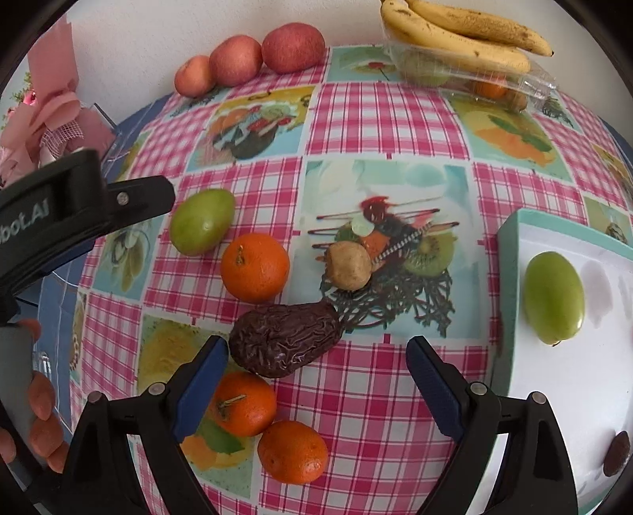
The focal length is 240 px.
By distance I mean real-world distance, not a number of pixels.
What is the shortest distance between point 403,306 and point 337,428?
0.247 ft

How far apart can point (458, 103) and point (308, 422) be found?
278 millimetres

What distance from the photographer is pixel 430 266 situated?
12.6cm

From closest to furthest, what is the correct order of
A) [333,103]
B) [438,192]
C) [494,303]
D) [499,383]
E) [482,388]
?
[482,388] < [499,383] < [494,303] < [438,192] < [333,103]

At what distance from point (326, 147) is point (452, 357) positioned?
16.0 cm

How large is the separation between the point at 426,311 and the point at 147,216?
143 mm

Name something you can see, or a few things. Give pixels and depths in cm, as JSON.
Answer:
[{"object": "wrinkled date", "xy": [285, 338], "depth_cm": 10.6}, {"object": "tray", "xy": [508, 285], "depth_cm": 9.6}]

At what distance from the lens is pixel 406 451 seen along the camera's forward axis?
98 mm

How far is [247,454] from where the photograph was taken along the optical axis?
0.370 ft

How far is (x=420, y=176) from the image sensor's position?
0.458 feet

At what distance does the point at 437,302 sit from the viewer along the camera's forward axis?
119 millimetres

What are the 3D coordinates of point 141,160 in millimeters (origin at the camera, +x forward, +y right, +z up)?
(228, -223, 143)

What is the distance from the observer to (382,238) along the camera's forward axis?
0.14 m

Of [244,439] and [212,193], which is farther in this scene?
[212,193]

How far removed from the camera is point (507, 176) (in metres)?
0.12

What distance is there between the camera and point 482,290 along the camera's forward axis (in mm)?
115

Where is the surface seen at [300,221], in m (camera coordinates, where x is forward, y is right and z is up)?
(0.151, -0.009, 0.032)

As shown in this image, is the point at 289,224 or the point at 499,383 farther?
the point at 289,224
